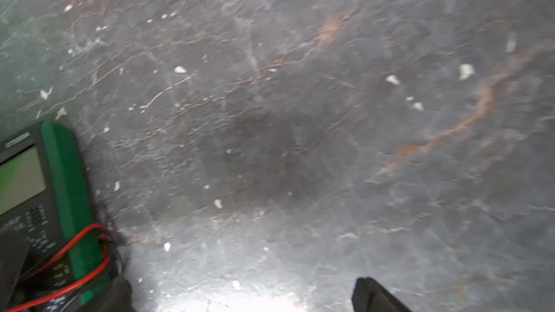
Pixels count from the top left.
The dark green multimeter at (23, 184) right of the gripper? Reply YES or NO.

NO

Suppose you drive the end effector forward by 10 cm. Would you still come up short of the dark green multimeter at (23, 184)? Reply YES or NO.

NO

